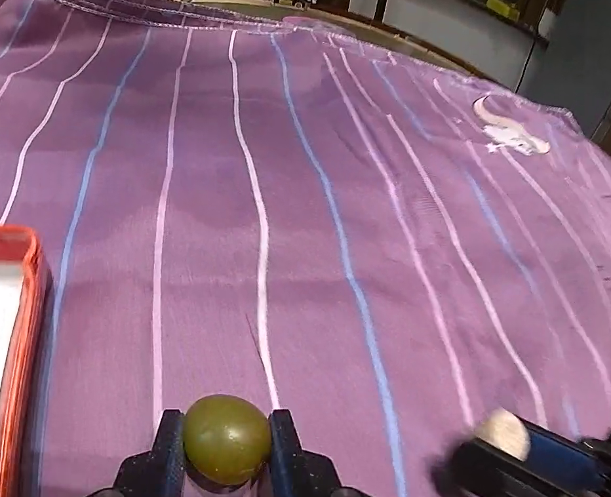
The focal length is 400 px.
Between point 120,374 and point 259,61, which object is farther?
point 259,61

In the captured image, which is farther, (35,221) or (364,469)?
(35,221)

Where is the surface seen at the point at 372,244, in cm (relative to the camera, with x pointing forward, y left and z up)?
(20.4, -3.4, 0.2)

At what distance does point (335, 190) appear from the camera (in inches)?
8.88

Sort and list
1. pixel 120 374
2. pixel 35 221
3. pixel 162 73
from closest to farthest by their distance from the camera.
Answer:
pixel 120 374, pixel 35 221, pixel 162 73

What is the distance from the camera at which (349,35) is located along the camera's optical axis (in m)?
0.490

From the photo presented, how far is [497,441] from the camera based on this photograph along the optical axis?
0.119 metres

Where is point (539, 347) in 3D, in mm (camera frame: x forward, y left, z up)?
(193, -133, -47)

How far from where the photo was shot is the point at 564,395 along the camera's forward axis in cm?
17.7

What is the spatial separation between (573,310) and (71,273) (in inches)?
11.47

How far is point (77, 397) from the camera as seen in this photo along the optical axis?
0.375 ft

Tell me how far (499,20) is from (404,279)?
1730mm

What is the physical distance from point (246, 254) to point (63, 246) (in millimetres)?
82

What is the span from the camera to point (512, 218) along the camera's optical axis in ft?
0.901

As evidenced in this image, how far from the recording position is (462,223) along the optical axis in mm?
244

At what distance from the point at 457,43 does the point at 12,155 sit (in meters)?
1.700

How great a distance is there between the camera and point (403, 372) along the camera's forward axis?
15.9 cm

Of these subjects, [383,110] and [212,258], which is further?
[383,110]

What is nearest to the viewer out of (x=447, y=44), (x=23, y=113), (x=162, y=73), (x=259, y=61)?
(x=23, y=113)

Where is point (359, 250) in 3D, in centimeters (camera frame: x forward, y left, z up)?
(19.8, -2.7, -0.1)

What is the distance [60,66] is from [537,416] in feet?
1.315

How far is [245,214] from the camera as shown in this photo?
7.57 inches

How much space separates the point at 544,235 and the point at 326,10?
689 millimetres
